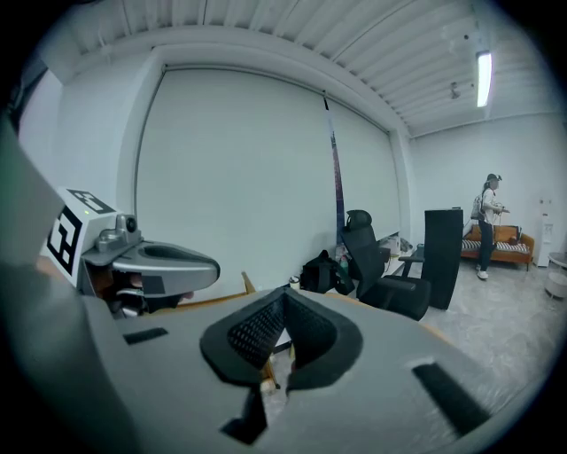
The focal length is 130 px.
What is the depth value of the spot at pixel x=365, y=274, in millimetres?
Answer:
920 mm.
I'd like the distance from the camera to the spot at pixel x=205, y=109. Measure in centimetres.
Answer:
76.1 cm.
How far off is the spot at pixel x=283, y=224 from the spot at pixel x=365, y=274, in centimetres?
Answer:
77.2 cm.
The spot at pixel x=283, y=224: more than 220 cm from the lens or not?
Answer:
No.
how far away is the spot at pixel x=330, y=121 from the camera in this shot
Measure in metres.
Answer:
1.316 m.
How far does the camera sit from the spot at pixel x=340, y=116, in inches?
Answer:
55.0 in.
